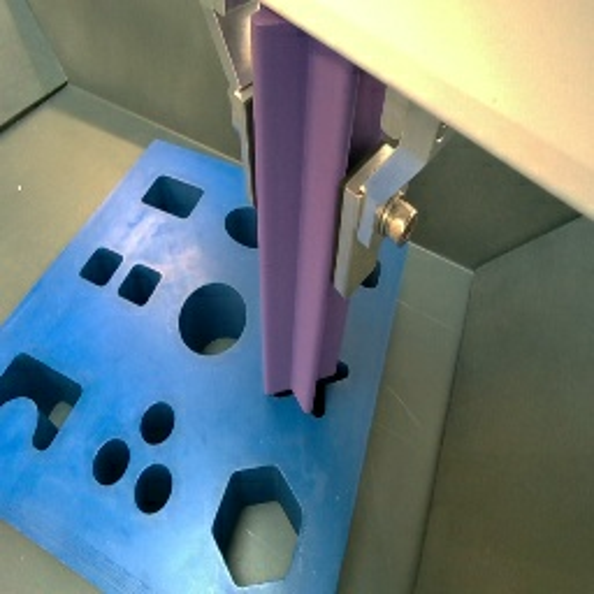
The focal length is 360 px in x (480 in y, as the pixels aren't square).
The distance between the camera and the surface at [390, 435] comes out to 25 centimeters.
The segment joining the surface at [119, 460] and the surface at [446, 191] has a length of 28 centimeters.
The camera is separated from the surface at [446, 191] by 30 centimeters.
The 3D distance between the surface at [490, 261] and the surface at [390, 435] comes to 15 centimeters.
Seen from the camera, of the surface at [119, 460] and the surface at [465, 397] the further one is the surface at [465, 397].
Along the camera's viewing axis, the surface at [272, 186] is 13 centimeters out.
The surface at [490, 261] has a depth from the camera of 30 centimeters.
